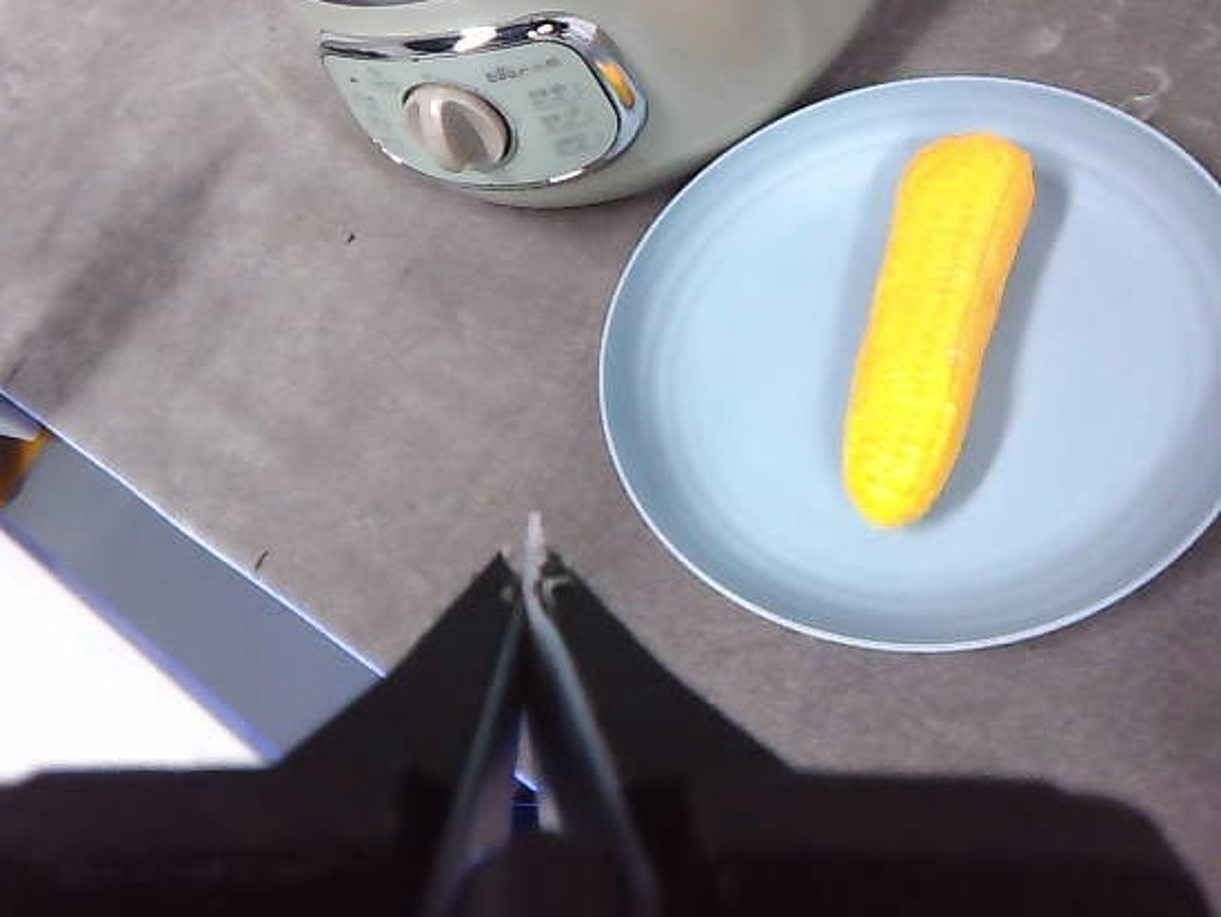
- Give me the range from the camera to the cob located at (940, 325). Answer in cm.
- 29.9 cm
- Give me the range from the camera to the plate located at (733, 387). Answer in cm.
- 35.8 cm
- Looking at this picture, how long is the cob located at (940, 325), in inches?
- 5.1 in
